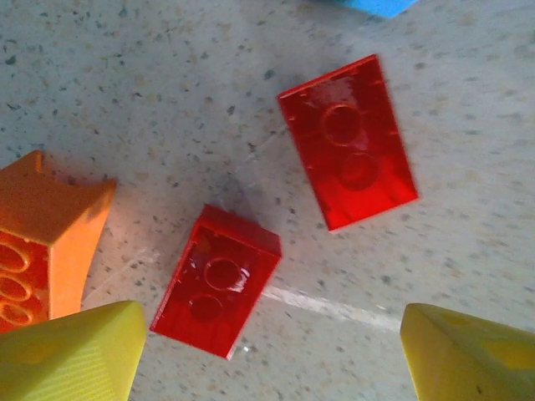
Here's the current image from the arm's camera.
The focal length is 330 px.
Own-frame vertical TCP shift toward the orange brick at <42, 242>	Up.
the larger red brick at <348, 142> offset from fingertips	Right: 0.9 in, up: 1.7 in and forward: 1.2 in.
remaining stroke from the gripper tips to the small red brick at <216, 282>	0.8 in.
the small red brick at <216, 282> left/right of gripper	Left.
